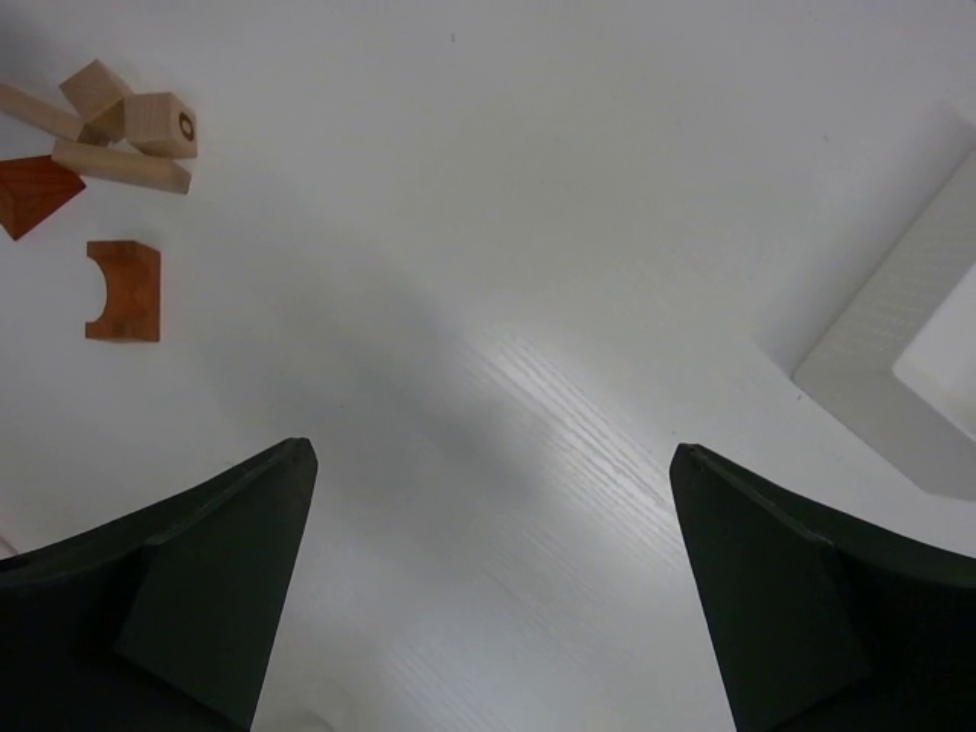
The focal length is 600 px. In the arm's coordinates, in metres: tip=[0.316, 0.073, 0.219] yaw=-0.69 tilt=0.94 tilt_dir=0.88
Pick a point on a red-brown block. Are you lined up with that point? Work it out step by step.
Red-brown block: at (38, 186)
Spot straight below the gripper: (490, 437)
Gap right in the image ≈ -0.283 m
Gap up in the image ≈ 0.157 m
Image right, in the arm's axes = (cos(yaw), sin(yaw)) = (cos(-0.69), sin(-0.69)) = (0.771, -0.637)
Image up, in the arm's axes = (-sin(yaw), cos(yaw)) = (0.637, 0.771)
Move = gap right × image right + gap up × image up = -0.283 × (0.771, -0.637) + 0.157 × (0.637, 0.771) = (-0.118, 0.301) m
Target = tip + move = (0.316, 0.073) + (-0.118, 0.301) = (0.198, 0.374) m
Distance to move = √((-0.118)² + 0.301²) = 0.323 m
Lined up (within 0.02 m)? 0.323 ≥ 0.02, so no
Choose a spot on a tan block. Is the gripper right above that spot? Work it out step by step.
Tan block: at (160, 122)
Spot straight below the gripper: (490, 437)
Gap right in the image ≈ -0.200 m
Gap up in the image ≈ 0.192 m
Image right, in the arm's axes = (cos(yaw), sin(yaw)) = (cos(-0.69), sin(-0.69)) = (0.771, -0.637)
Image up, in the arm's axes = (-sin(yaw), cos(yaw)) = (0.637, 0.771)
Move = gap right × image right + gap up × image up = -0.200 × (0.771, -0.637) + 0.192 × (0.637, 0.771) = (-0.032, 0.275) m
Target = tip + move = (0.316, 0.073) + (-0.032, 0.275) = (0.284, 0.348) m
Distance to move = √((-0.032)² + 0.275²) = 0.277 m
Lined up (within 0.02 m)? 0.277 ≥ 0.02, so no
